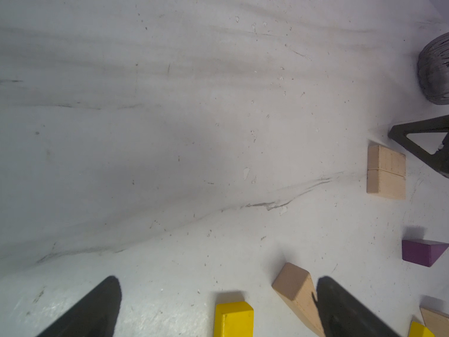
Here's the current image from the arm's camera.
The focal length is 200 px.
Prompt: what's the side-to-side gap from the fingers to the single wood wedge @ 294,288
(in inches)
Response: 2.5 inches right

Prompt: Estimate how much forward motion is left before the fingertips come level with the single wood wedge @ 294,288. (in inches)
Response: 1.9 inches

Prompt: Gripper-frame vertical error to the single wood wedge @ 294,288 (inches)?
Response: 2.8 inches down

